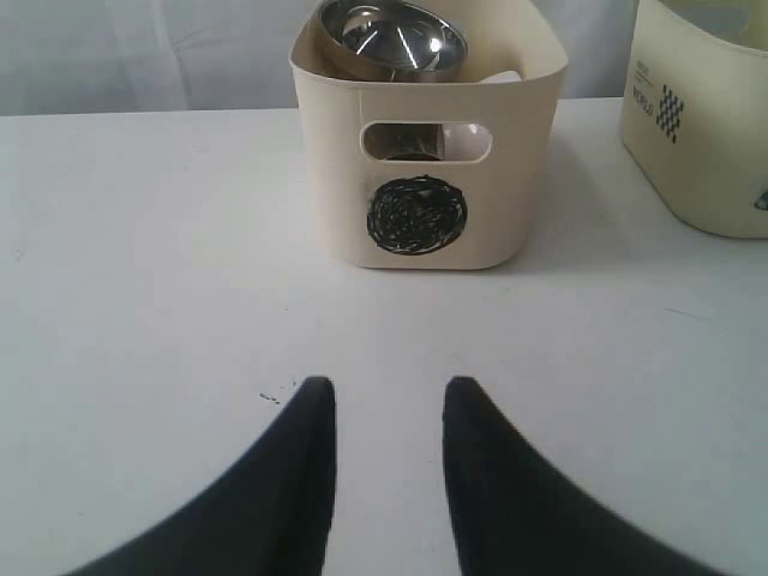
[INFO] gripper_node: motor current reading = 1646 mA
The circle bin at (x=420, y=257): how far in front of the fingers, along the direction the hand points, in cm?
About 27.8 centimeters
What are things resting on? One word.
Table
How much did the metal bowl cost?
I can't tell the bowl's price from a photo.
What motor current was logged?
1646 mA
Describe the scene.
Two cream-coloured bins stand at the back of a plain white surface. The one near the middle has a black scribbled circle below its handle slot and holds a shiny metal bowl, while the one on the right is partly out of view and has a dark checkered pattern. Two dark gripper fingers reach in from the bottom.
